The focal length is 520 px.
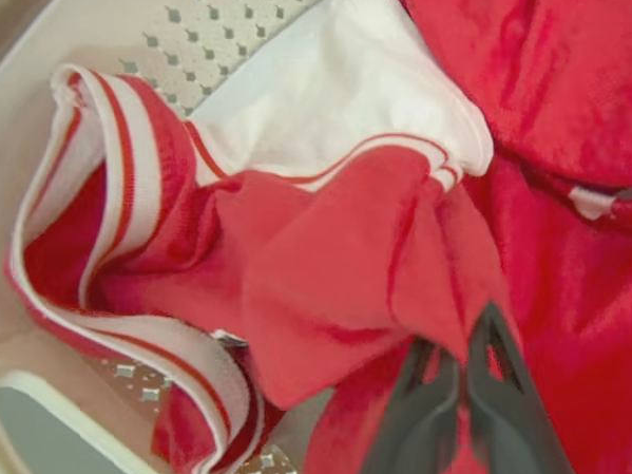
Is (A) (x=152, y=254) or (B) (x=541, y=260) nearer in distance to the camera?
(B) (x=541, y=260)

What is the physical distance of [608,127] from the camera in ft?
0.47

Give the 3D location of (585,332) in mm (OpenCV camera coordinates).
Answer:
(87, 31, 152)

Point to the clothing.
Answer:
(347, 270)

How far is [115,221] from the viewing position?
0.20m

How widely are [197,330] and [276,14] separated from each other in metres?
0.15

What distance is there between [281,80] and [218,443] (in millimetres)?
153

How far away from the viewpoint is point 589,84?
0.490 ft

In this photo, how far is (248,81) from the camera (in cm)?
25.8

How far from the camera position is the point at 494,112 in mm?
164

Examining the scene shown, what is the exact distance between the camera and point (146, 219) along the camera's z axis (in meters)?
0.20

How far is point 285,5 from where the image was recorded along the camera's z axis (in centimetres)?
25.5

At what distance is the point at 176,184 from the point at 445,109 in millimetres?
102

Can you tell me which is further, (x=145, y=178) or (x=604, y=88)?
(x=145, y=178)

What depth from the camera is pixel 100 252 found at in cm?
20.3

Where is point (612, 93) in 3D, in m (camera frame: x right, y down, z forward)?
(0.090, -0.045, 0.144)

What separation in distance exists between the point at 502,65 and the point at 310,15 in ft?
0.39

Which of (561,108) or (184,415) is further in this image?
(184,415)
